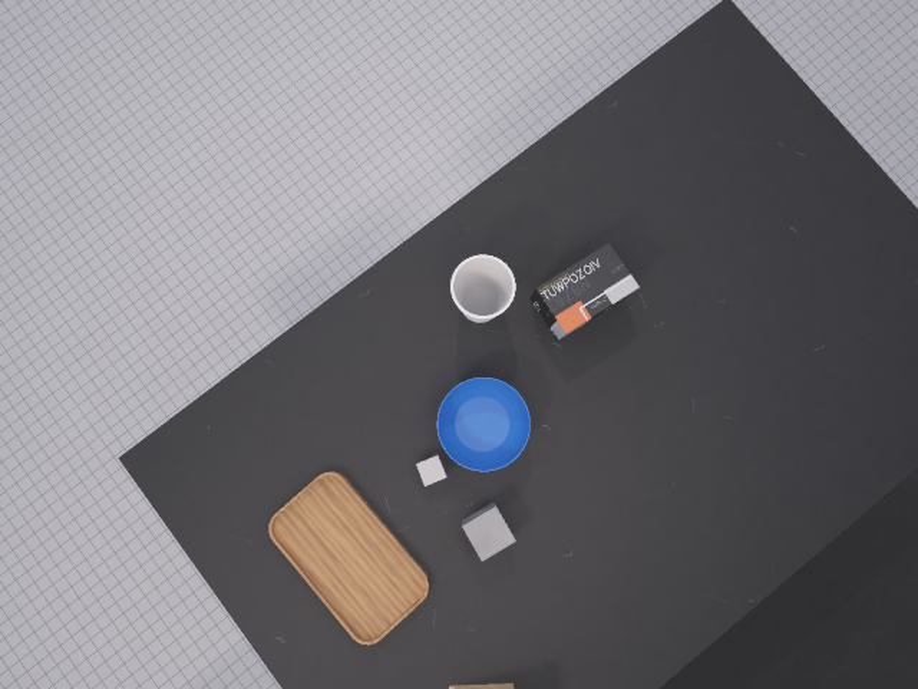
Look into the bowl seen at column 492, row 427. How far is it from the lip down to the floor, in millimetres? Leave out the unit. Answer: 46
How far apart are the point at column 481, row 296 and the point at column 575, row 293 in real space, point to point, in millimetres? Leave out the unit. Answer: 123
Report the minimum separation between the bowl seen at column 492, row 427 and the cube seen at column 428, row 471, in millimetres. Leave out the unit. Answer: 14
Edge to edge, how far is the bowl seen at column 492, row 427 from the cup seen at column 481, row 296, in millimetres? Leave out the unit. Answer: 65
